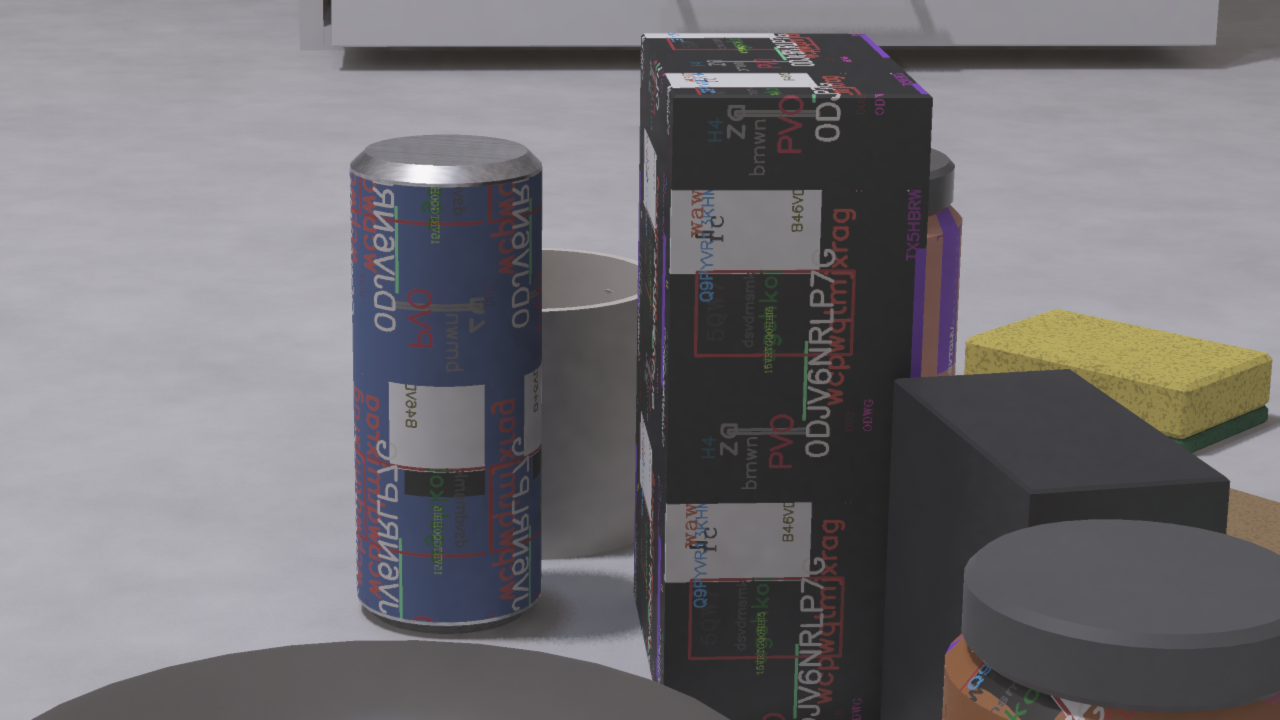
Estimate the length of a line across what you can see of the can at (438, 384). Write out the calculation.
Real size: about 5.2 cm
Endpoints: (353, 384), (541, 384)
Size in pixels = 541 - 353 = 188 px
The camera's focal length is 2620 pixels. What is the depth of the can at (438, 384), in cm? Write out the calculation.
Distance = focal length * real size / size in pixels = 2620 * 5.2 / 188 = 72.5 cm
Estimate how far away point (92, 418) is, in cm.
93.3
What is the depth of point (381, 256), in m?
0.711
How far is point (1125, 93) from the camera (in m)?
1.618
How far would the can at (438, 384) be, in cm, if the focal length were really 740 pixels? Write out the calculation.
Distance = focal length * real size / size in pixels = 740 * 5.2 / 188 = 20.5 cm
